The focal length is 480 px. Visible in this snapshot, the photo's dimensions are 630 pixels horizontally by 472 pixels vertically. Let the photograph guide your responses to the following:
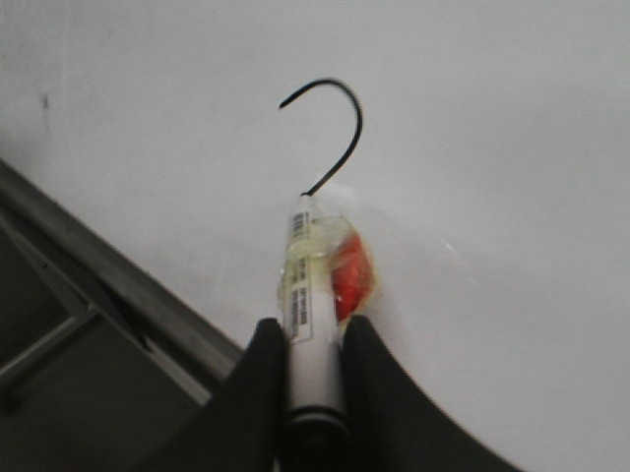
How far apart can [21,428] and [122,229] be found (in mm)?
1086

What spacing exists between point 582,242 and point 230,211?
0.146 m

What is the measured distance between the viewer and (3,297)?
3.653 feet

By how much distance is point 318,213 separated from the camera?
0.183 metres

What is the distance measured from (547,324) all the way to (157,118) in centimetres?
20.6

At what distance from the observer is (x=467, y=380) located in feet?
0.559

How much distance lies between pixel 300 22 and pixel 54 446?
1.159 meters

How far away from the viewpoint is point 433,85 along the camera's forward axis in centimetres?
17.8

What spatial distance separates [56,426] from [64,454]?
75 mm

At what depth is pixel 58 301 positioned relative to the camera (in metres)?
1.217

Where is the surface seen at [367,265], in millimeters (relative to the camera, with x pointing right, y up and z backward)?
(16, -13, -159)

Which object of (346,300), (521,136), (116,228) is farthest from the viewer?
(116,228)

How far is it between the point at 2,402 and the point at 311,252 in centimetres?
128.6

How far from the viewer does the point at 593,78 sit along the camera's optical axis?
0.152 metres

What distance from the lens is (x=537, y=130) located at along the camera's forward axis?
0.523ft

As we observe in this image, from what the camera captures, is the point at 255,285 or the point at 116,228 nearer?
the point at 255,285

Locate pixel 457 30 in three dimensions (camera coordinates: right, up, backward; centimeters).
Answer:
(4.9, 7.0, -17.4)

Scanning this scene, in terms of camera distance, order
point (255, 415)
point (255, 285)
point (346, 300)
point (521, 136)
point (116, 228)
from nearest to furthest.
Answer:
point (255, 415) < point (346, 300) < point (521, 136) < point (255, 285) < point (116, 228)

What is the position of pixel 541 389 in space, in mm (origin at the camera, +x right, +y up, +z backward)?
(73, -53, -158)

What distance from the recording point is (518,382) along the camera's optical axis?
16.2 cm

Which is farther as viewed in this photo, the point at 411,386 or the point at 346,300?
the point at 346,300

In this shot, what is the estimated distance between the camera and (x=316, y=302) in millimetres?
124

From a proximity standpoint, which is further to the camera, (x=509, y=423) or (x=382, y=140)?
(x=382, y=140)
